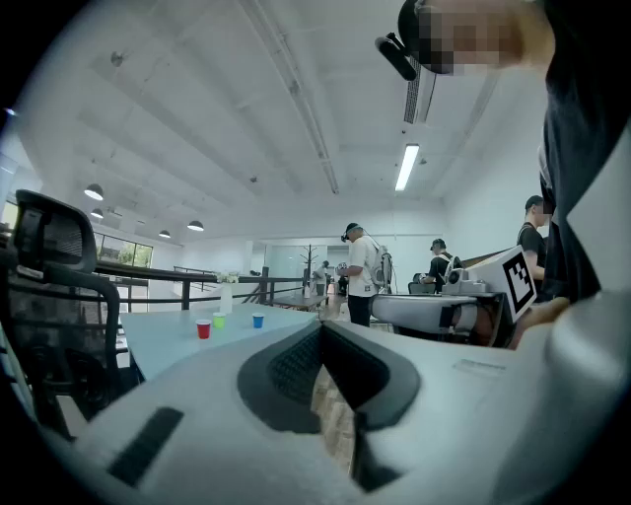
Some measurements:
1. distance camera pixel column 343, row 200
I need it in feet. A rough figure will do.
13
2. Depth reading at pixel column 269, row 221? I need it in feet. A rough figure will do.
15
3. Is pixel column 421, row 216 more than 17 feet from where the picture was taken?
No.
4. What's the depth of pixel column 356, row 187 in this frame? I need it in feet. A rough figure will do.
13
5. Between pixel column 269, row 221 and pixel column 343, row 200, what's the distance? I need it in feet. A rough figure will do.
8
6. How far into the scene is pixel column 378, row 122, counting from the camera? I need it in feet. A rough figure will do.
6
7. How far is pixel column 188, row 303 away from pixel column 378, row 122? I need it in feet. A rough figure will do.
11
